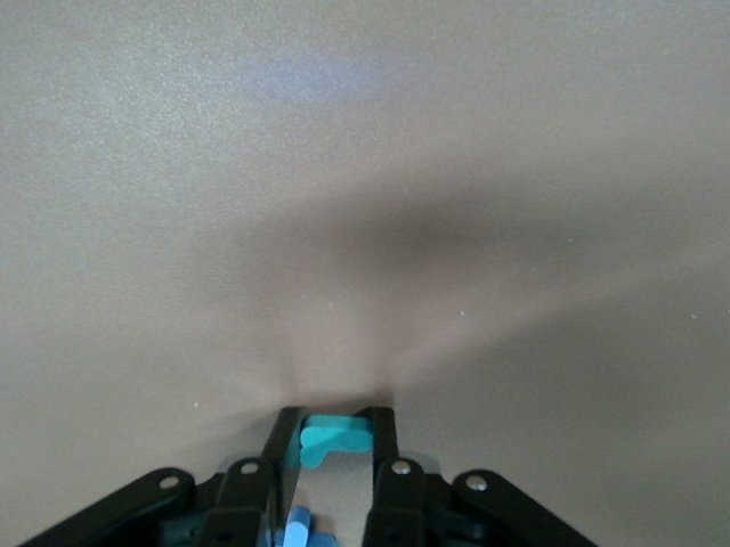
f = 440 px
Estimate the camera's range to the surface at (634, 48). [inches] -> About 5.2 inches.
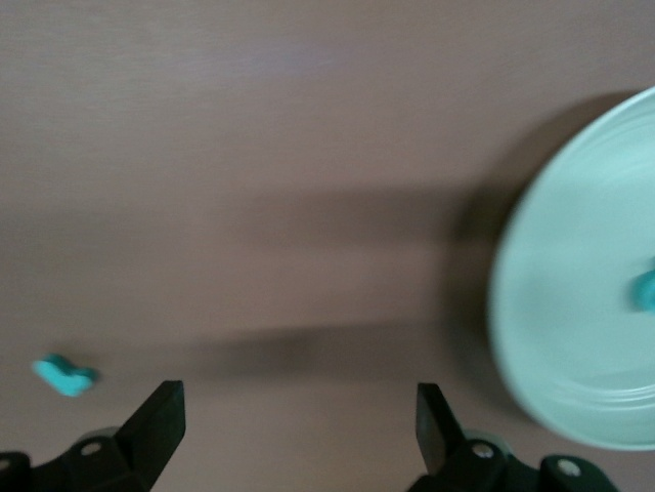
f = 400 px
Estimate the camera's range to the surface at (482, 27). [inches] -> About 7.2 inches.
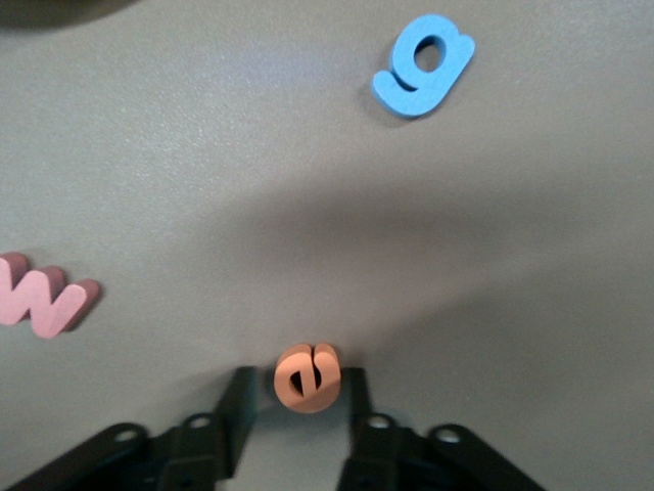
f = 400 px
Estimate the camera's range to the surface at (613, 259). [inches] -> About 5.9 inches.
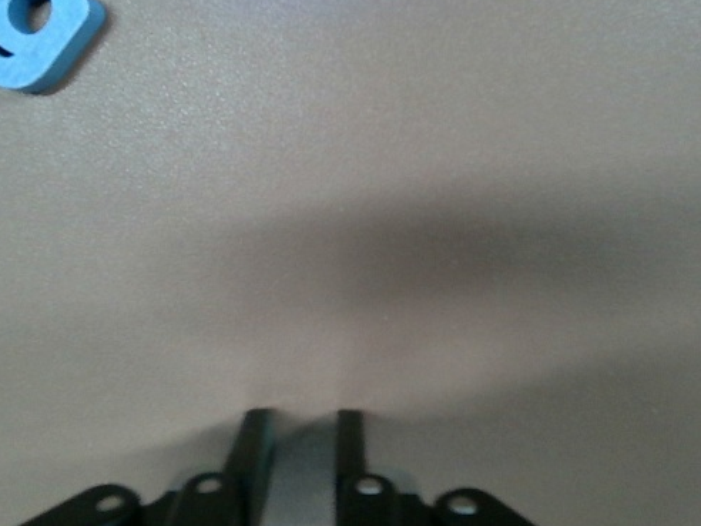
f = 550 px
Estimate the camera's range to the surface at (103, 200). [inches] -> About 5.8 inches.
